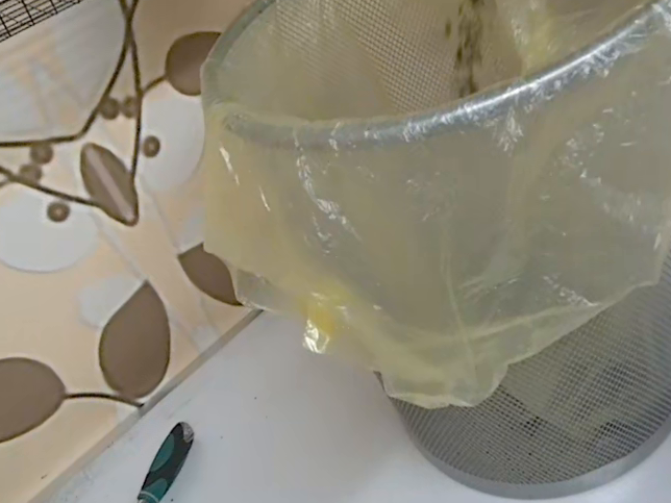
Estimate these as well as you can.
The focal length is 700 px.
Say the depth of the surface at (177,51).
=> 23 in
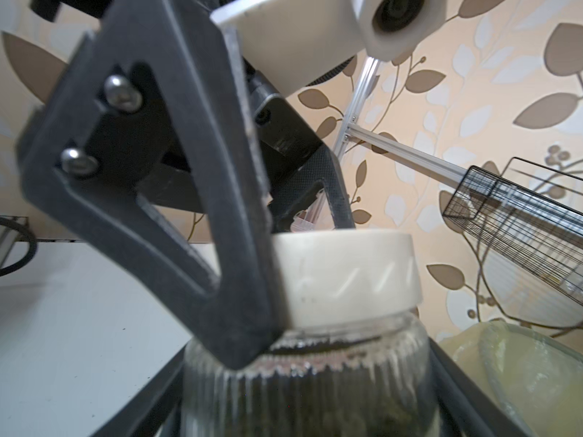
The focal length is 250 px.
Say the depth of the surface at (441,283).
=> 22 in
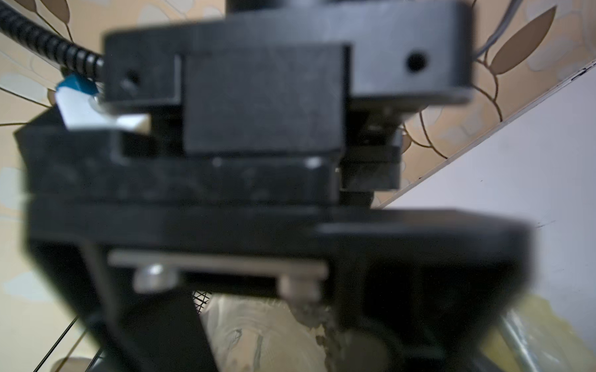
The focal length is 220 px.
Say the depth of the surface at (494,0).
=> 15 in
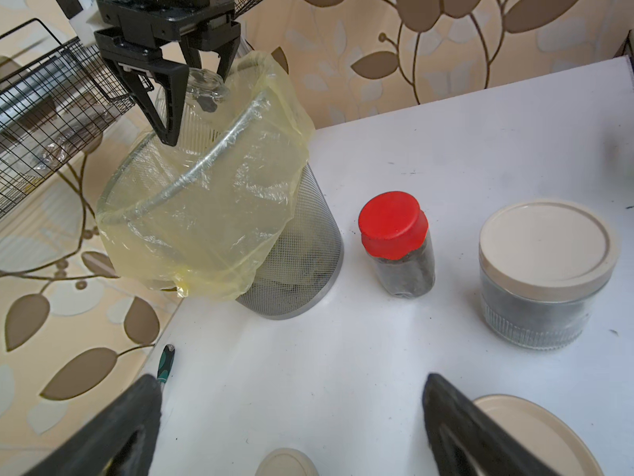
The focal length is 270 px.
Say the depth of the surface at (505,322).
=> 10 in
